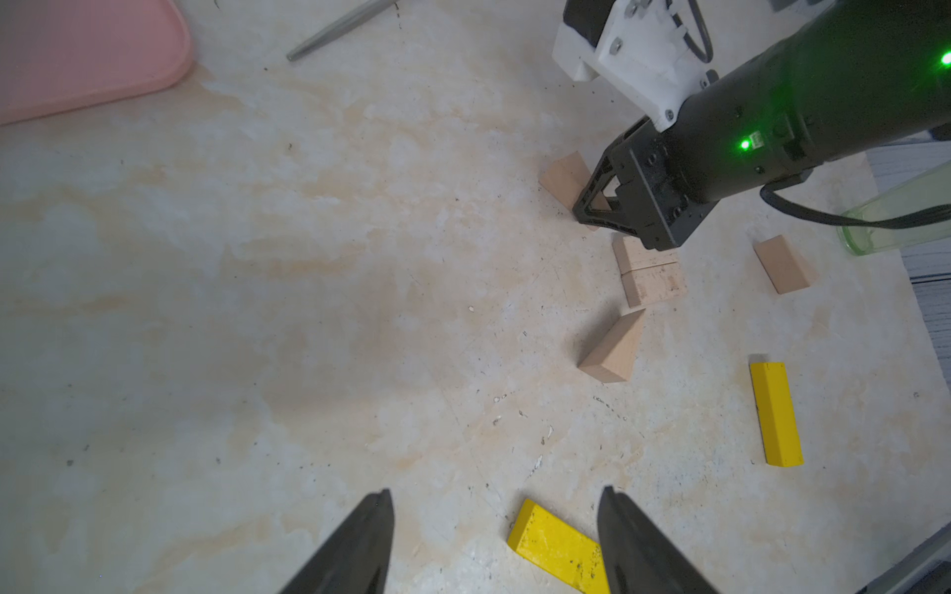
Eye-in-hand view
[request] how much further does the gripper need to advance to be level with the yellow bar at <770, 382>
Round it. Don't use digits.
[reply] Nineteen centimetres
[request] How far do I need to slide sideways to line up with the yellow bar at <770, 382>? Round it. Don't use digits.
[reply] Twenty-seven centimetres right
